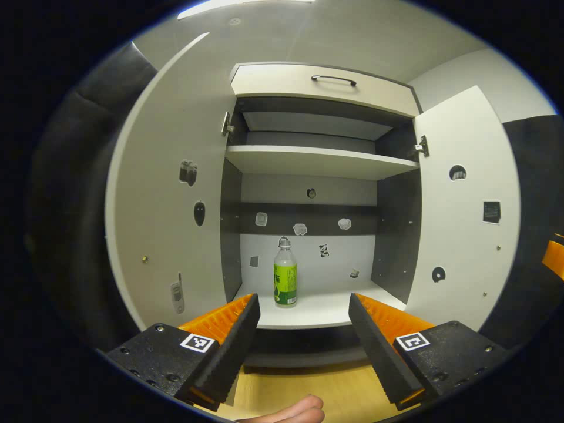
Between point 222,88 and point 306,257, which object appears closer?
point 222,88

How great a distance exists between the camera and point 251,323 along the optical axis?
0.121 metres

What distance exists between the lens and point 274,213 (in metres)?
0.606

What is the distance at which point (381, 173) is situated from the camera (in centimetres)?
49.5

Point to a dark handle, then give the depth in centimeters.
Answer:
[333, 79], 35.5 centimeters

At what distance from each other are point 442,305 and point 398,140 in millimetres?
527

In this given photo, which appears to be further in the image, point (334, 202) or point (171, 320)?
point (334, 202)

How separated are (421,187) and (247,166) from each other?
47.3 cm

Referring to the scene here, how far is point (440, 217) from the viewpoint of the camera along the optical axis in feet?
0.954

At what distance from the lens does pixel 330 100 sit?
368 millimetres

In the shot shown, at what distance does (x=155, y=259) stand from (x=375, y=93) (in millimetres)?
583

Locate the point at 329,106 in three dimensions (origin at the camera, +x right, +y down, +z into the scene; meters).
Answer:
(0.111, -0.303, 0.396)

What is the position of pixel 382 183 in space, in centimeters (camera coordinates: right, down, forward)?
(34.7, -11.6, 58.2)

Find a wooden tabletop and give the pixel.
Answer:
(305,380)

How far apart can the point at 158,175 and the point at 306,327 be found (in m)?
0.451

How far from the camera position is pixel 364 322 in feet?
0.314

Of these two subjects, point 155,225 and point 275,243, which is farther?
point 275,243

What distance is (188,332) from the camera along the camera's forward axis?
7.2cm

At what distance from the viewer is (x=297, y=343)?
46.4 cm

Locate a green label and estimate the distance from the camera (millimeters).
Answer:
[285, 273], 462 millimeters
